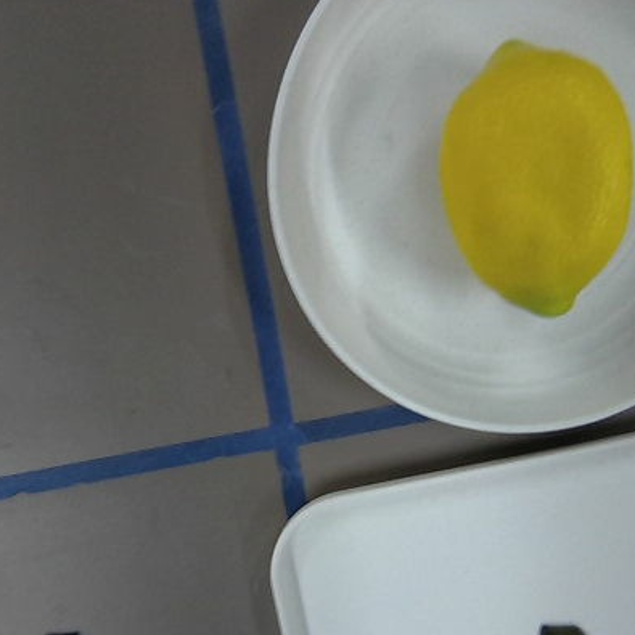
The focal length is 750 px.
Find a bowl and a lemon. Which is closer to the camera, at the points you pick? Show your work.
Bowl: pixel (385, 285), depth ≈ 30.0 cm
Lemon: pixel (539, 140), depth ≈ 23.7 cm
Depths: 23.7 < 30.0
Closer to the camera: lemon
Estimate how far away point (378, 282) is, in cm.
30.0
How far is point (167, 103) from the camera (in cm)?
29.1
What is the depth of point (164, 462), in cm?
31.9
